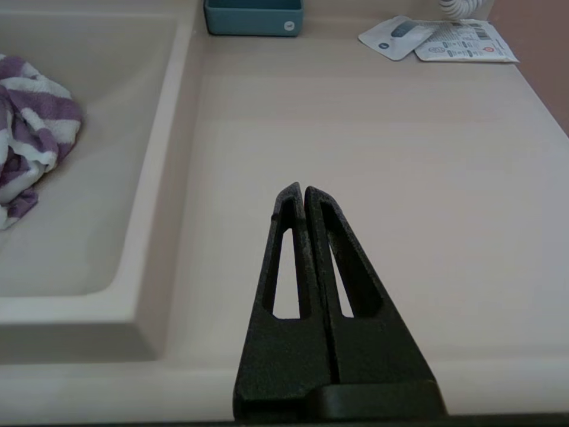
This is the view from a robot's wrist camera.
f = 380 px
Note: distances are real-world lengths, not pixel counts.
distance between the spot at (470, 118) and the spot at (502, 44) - 15.5cm.
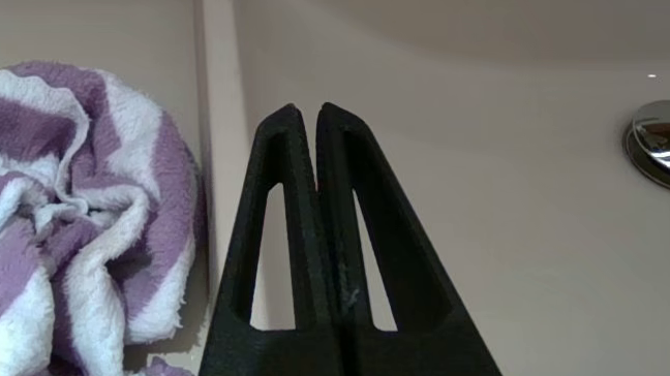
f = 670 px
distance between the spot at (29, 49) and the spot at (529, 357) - 33.7cm.
